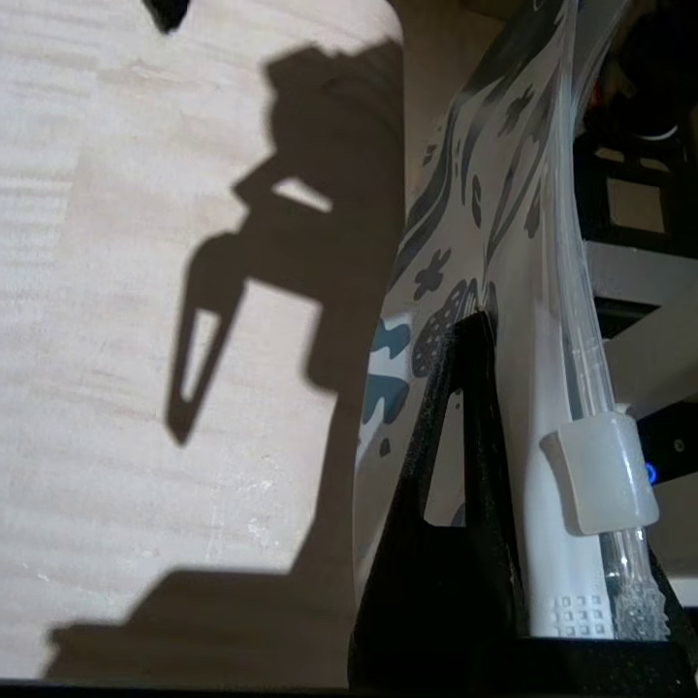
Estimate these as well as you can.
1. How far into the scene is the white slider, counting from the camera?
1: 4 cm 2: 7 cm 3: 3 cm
2
